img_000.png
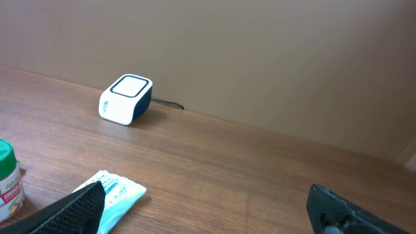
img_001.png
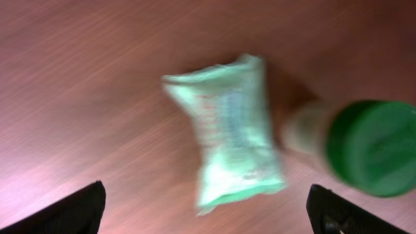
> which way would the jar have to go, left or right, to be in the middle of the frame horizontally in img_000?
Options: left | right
right
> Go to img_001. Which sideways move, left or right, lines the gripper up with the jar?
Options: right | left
right
